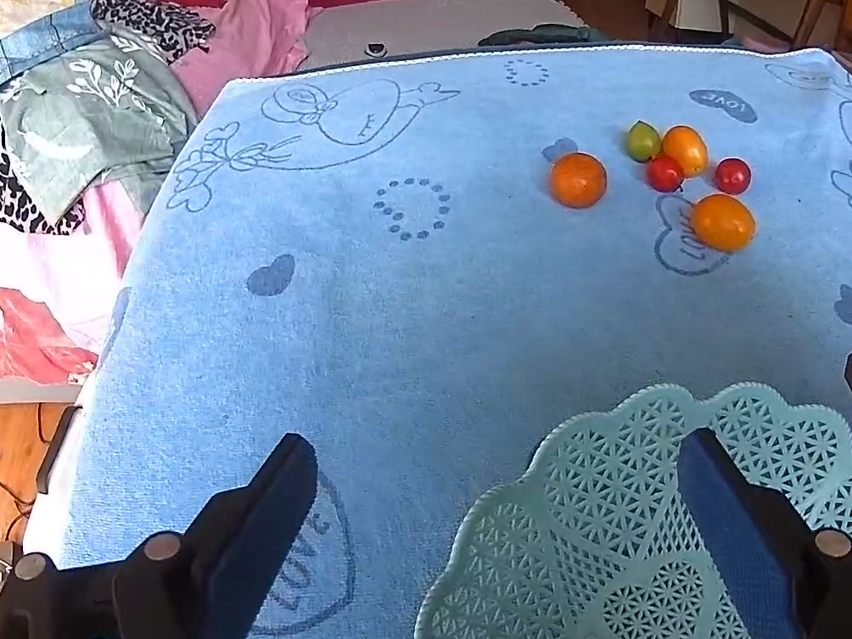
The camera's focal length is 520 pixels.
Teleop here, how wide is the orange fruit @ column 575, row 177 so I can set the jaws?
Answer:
0.039 m
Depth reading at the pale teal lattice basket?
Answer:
0.186 m
